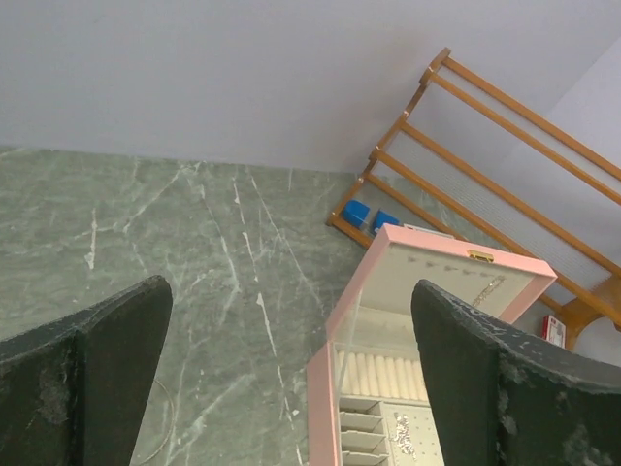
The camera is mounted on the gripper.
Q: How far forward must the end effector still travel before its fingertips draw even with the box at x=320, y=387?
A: Something like 9.9 centimeters.
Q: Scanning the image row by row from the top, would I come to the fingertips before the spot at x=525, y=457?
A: Yes.
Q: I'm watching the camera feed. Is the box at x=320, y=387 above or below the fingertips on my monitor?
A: In the picture, the box at x=320, y=387 is below the fingertips.
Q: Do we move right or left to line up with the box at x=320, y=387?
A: It's right for the box at x=320, y=387.
